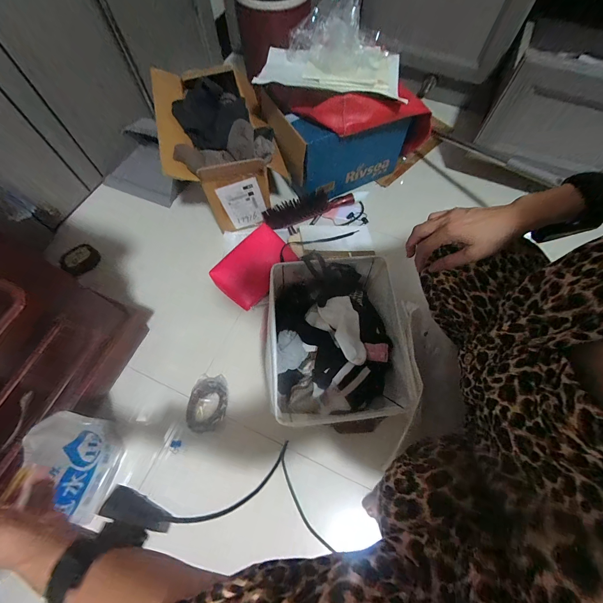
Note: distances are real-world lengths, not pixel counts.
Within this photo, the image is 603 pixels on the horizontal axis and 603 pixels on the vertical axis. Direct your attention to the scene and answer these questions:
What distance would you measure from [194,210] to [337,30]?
1.807 ft

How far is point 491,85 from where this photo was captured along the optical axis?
3.343ft

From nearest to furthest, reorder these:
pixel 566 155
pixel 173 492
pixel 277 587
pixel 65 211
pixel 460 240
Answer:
pixel 277 587 → pixel 460 240 → pixel 173 492 → pixel 566 155 → pixel 65 211

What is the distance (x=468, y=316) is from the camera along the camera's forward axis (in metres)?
0.425

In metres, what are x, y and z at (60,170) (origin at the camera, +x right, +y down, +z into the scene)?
(-0.616, -0.335, 0.737)

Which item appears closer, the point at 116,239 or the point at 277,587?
the point at 277,587

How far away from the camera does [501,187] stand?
0.868 m

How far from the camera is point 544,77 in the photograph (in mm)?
620

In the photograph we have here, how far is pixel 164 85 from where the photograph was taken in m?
0.722

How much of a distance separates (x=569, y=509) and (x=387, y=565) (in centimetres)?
11.5

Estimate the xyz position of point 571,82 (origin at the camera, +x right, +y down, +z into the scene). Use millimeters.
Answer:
(576, -467, 615)

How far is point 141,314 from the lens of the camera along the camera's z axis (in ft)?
2.270

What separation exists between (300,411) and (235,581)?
33.8 centimetres

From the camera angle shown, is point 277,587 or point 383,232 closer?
point 277,587

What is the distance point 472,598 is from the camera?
0.507ft

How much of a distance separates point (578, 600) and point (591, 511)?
46mm

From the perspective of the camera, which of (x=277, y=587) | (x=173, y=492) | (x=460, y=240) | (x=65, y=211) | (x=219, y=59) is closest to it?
(x=277, y=587)

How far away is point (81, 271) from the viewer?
2.404 feet

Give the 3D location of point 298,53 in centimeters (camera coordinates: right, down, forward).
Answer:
(-0.8, -62.3, 72.6)

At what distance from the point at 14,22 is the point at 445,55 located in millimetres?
1202

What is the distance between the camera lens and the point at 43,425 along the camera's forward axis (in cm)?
43.5

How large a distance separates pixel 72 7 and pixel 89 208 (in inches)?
17.15

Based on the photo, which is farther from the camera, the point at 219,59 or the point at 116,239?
the point at 219,59
